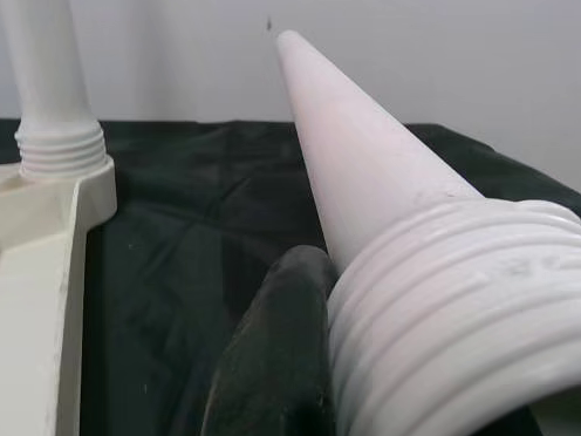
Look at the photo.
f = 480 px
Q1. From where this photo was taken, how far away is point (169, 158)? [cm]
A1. About 42.7 centimetres

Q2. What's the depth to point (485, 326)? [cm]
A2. About 6.6 centimetres

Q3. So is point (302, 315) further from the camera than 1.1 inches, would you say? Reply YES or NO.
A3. YES

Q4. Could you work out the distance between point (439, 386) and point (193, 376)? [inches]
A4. About 6.6 inches

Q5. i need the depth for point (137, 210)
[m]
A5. About 0.346 metres

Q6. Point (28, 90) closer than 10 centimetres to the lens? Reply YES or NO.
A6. NO

